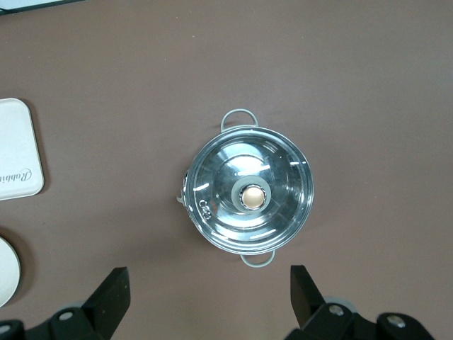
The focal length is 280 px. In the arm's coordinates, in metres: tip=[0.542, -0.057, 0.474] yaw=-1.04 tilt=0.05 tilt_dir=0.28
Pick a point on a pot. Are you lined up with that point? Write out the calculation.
Pot: pixel (248, 195)
Where the gripper would land: (218, 186)
Gap right in the image ≈ 0.051 m
Gap up in the image ≈ -0.002 m
Image right, in the arm's axes = (cos(yaw), sin(yaw)) = (cos(-1.04), sin(-1.04)) = (0.506, -0.862)
Image up, in the arm's axes = (-sin(yaw), cos(yaw)) = (0.862, 0.506)
Move = gap right · image right + gap up · image up = 0.051 · (0.506, -0.862) + (-0.002) · (0.862, 0.506) = (0.024, -0.045) m
Target = tip + move = (0.542, -0.057) + (0.024, -0.045) = (0.566, -0.102) m
Distance to move = √(0.024² + (-0.045)²) = 0.051 m
Lined up (within 0.02 m)? 0.051 ≥ 0.02, so no
